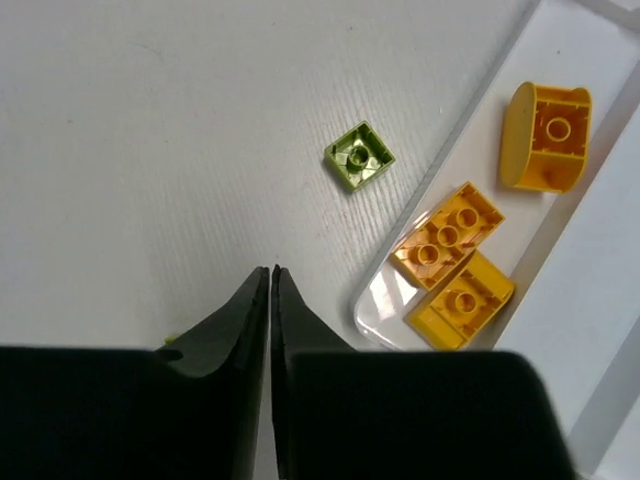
From the camera's view, to catch the orange oval lego located at column 547, row 137 before it topples sideways into the green lego located at column 360, row 157, put the support on its right or left side?
left

The orange oval lego located at column 547, row 137 would end up on which side, left or right, if the picture were turned through 180°?
left

